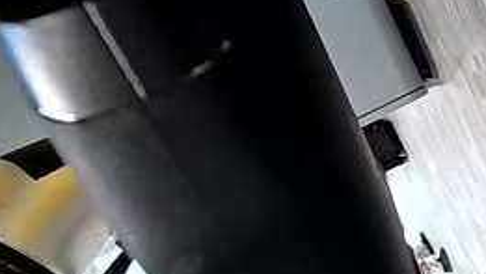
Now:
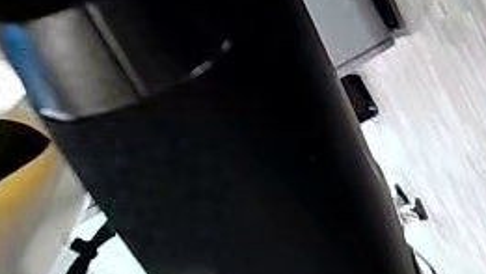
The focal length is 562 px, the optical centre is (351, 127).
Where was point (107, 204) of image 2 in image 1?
on the gripper
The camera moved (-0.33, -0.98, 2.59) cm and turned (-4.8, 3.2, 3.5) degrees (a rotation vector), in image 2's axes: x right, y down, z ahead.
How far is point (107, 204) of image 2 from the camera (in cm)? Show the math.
Match in image 1: it moves with the camera, so can't triangulate
Estimated depth: about 5.7 cm
